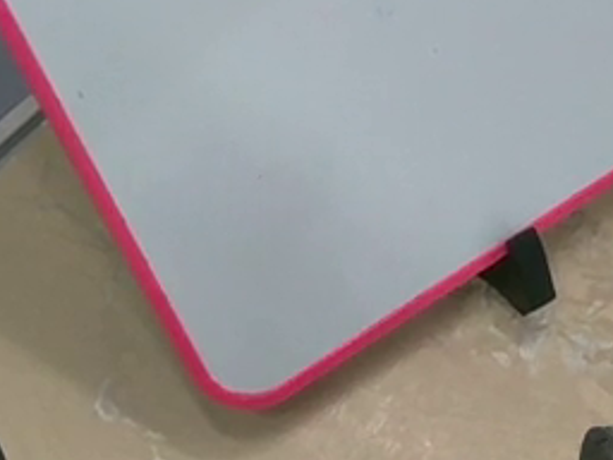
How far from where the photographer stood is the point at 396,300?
0.381 meters

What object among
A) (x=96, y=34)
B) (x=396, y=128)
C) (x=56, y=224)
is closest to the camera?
(x=96, y=34)

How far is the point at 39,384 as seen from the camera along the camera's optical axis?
0.395 meters

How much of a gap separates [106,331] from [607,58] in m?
0.223

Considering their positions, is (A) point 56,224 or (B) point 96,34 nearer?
(B) point 96,34

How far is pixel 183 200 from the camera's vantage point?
0.345 m

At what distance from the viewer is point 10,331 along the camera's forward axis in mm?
407

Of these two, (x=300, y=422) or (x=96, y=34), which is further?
(x=300, y=422)

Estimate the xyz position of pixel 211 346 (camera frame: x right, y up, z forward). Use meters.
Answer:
(-0.032, -0.040, 0.356)

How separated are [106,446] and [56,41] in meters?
0.151

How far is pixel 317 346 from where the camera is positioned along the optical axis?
372 millimetres

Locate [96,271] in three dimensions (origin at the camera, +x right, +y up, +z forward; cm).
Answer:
(-8.5, -1.7, 42.1)

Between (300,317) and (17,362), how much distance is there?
116 mm

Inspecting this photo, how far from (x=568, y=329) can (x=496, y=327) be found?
2.9 cm

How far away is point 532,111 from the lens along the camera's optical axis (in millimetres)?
392

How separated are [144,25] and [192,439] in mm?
153

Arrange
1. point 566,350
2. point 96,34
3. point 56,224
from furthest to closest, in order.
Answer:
point 56,224
point 566,350
point 96,34

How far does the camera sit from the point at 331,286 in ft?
1.215

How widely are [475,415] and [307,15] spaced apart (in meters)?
0.161

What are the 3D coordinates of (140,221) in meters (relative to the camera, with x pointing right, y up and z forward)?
(-0.054, 0.002, 0.341)

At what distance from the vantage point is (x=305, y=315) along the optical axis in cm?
36.8

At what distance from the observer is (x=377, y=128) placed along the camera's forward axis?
1.211 feet
